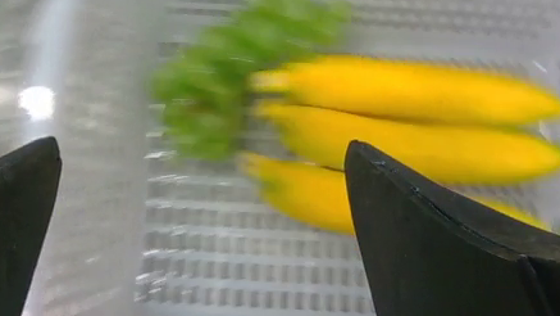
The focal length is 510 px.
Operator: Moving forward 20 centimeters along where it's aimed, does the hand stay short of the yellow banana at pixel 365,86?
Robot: No
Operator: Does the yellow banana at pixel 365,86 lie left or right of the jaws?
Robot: right
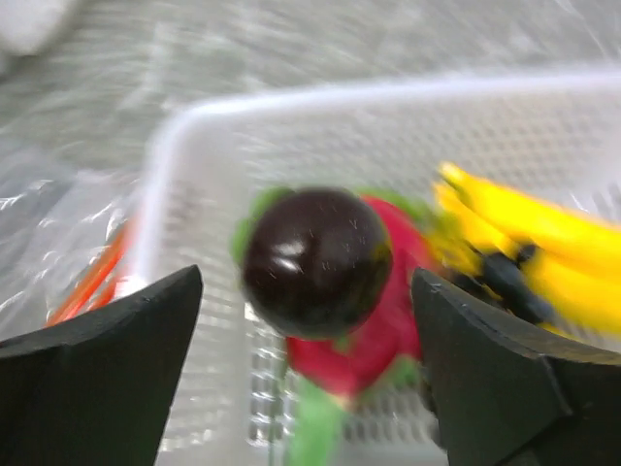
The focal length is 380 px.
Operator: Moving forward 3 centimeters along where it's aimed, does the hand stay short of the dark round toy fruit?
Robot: No
